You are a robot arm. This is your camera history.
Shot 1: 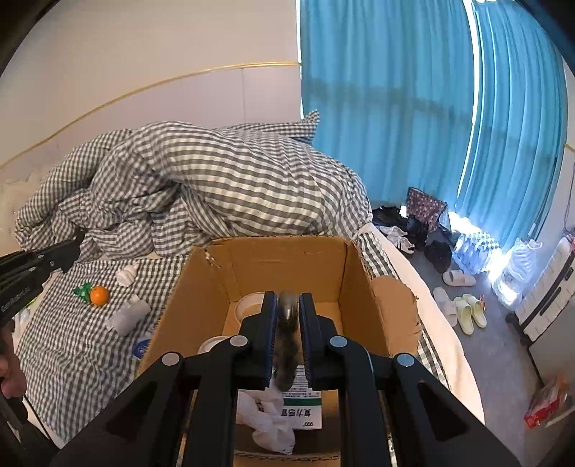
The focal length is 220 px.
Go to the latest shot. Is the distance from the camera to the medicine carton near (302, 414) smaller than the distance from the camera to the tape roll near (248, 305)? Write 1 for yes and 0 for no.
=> 1
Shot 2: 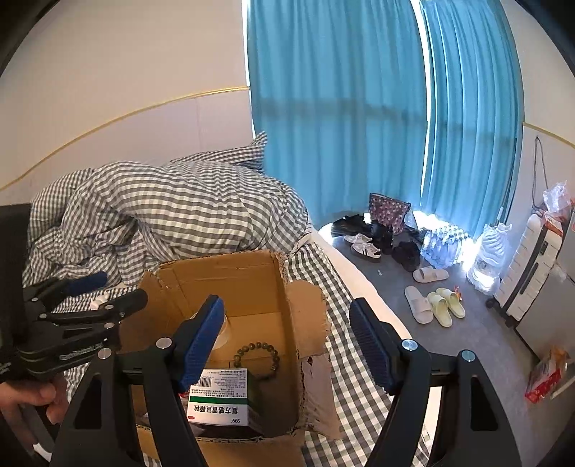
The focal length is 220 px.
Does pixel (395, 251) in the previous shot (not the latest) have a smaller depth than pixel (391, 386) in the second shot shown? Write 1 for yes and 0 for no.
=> 0
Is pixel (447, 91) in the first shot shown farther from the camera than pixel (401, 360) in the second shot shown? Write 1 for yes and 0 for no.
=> 1
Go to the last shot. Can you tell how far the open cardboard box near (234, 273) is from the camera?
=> 37.6cm
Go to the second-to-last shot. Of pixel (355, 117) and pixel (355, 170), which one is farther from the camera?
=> pixel (355, 170)
